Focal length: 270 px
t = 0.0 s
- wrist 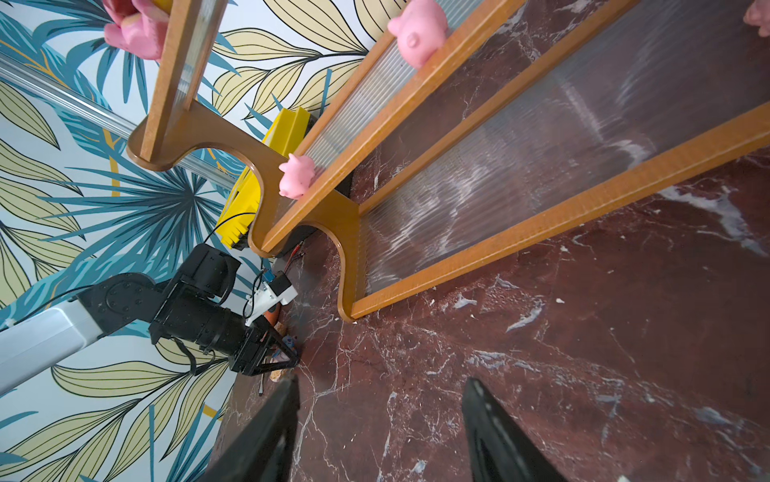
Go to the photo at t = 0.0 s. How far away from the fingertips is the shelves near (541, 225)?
19.0 cm
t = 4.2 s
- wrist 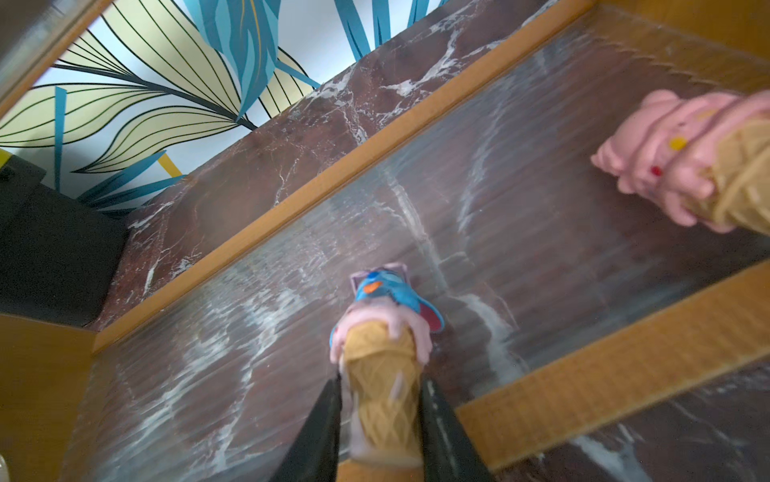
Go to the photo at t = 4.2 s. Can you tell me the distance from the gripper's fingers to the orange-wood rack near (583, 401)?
6.9 cm
